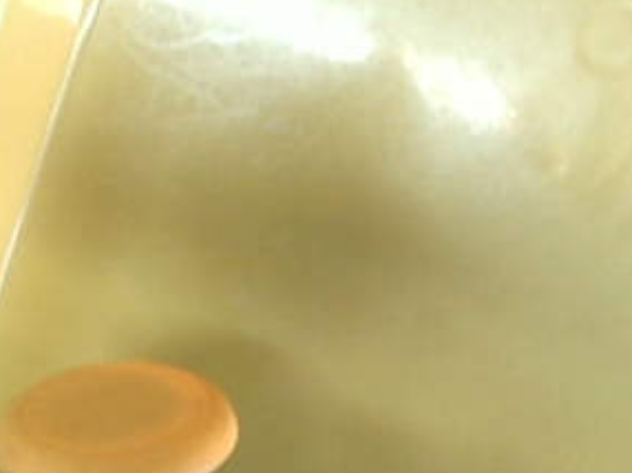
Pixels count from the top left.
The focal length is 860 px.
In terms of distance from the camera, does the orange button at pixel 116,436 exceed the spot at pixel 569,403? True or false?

false

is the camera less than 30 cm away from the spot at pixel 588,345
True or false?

true

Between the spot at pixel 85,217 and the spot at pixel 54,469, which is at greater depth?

spot at pixel 85,217

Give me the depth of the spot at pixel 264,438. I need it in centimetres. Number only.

20.5

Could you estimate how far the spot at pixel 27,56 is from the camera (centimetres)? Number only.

17.8

